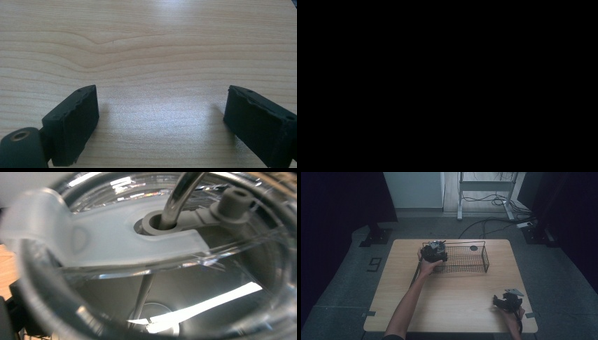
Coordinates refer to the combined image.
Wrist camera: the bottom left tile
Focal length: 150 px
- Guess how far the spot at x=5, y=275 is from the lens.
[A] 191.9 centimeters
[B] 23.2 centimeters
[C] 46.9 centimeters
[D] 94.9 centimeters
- [B] 23.2 centimeters
